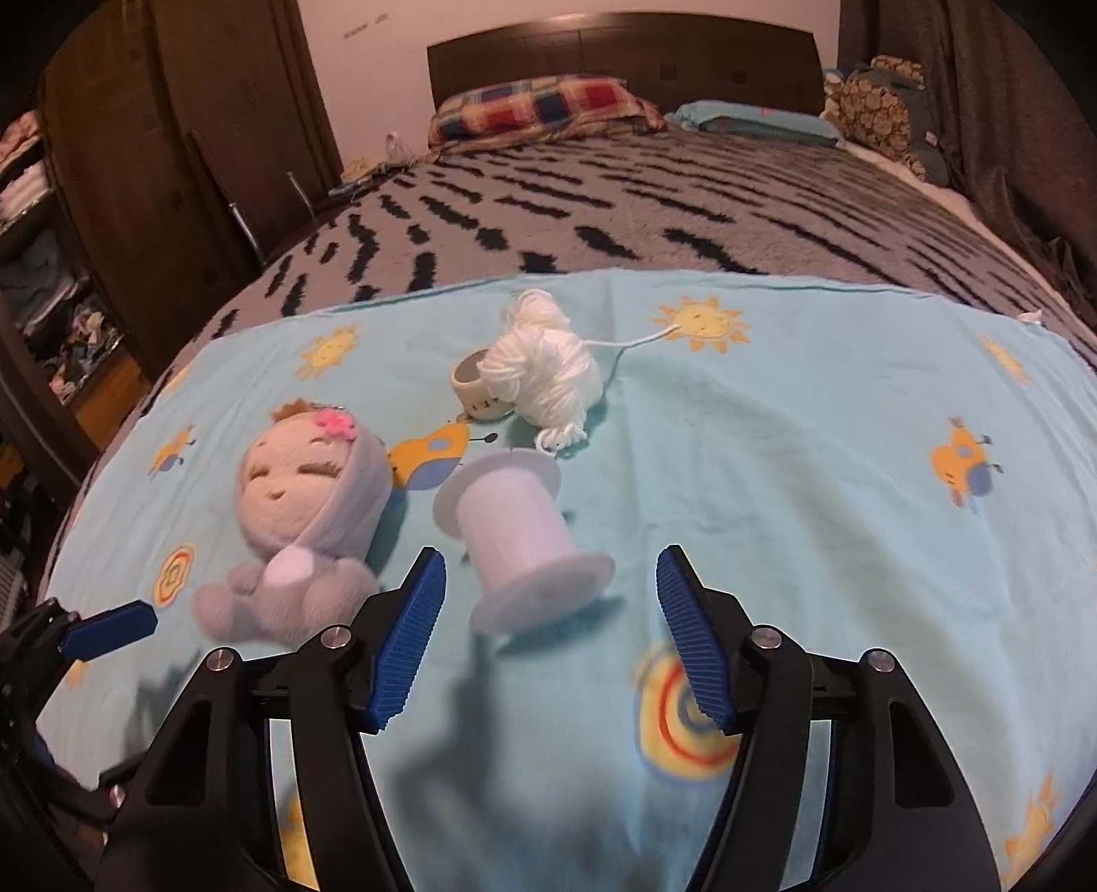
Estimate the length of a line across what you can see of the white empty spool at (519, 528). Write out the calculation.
Real size ≈ 6.0 cm
Opposite edges: (493, 451), (552, 624)
Size in the image = sqrt((552 - 493)^2 + (624 - 451)^2) = 183 px
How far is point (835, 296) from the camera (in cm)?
24.8
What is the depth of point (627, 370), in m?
0.22
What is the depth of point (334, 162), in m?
1.39
